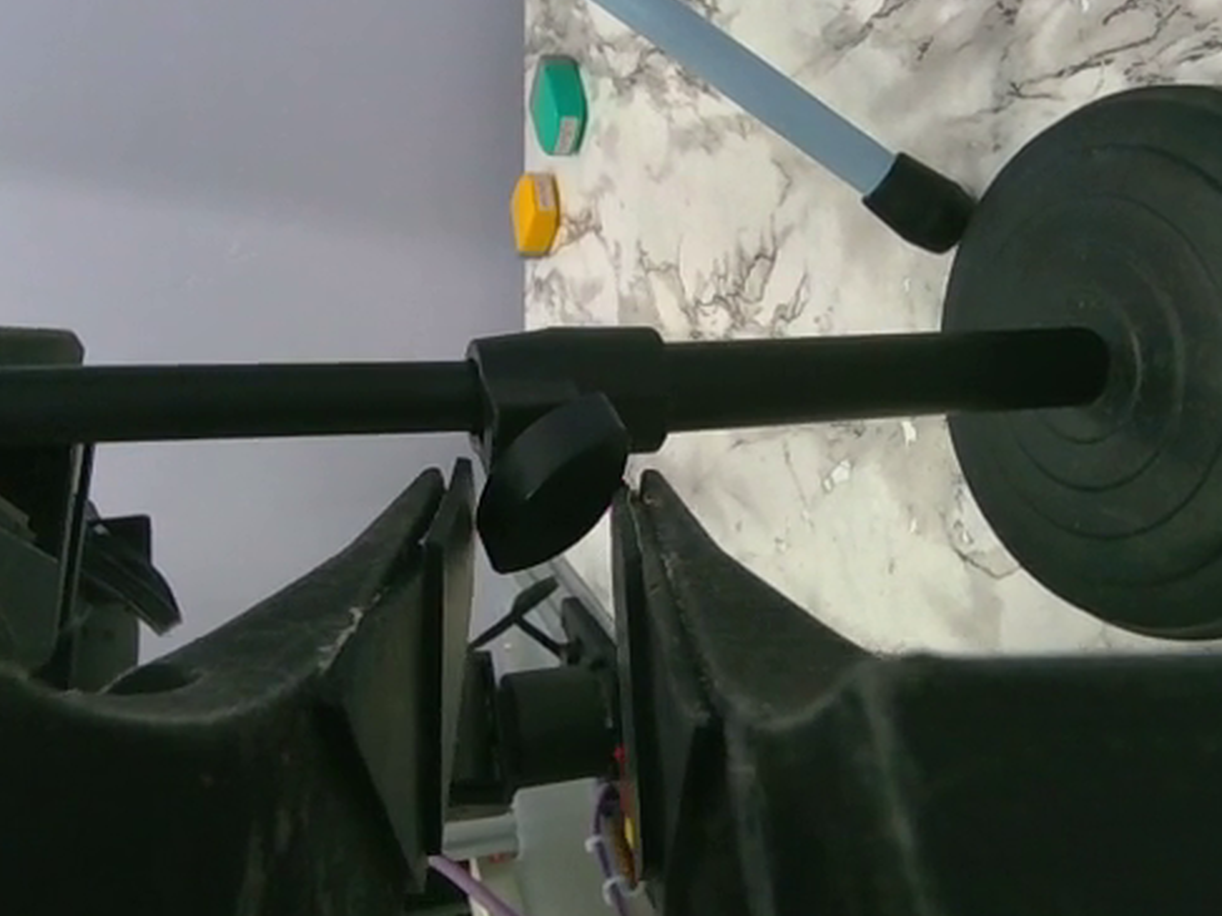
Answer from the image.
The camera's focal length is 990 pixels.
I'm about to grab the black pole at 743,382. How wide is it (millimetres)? That'd be about 14 mm.
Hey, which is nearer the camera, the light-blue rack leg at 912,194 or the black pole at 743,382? It's the black pole.
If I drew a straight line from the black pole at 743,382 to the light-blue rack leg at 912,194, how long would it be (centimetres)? Approximately 11.4 cm.
